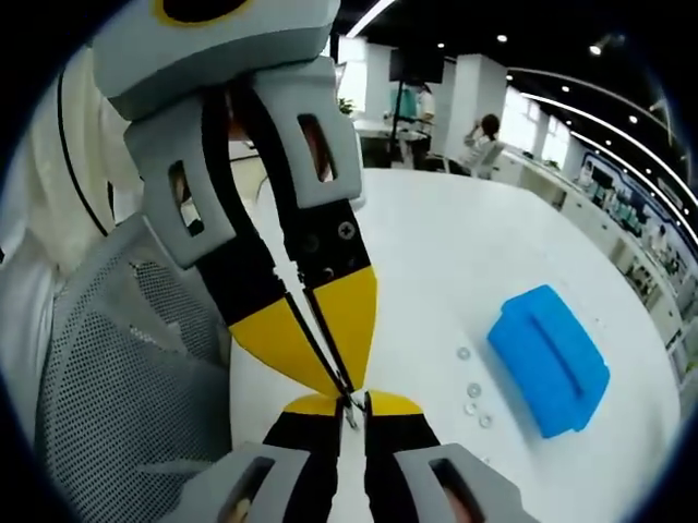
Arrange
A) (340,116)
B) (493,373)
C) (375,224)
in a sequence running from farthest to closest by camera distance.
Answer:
(375,224), (493,373), (340,116)

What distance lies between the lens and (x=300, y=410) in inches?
3.01

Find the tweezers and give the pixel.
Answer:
(322,351)

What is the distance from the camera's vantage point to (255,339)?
6.5cm

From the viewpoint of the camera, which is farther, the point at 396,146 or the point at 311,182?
the point at 396,146

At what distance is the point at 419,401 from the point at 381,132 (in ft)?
7.003

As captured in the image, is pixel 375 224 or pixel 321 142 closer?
pixel 321 142

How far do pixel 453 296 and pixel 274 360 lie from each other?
10.37 inches

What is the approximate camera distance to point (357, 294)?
7.2cm

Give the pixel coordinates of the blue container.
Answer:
(549, 371)

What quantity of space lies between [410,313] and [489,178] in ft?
7.797

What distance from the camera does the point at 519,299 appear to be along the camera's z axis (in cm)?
21.4

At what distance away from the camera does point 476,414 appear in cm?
16.7

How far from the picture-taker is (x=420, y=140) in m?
2.053

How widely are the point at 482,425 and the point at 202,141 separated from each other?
0.877 feet

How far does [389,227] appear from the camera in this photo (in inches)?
15.57

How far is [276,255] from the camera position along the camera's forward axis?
322 millimetres

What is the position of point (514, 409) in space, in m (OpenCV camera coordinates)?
(0.167, 0.133, 0.165)

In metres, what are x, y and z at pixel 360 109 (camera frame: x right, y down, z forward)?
(0.177, -3.316, 3.603)
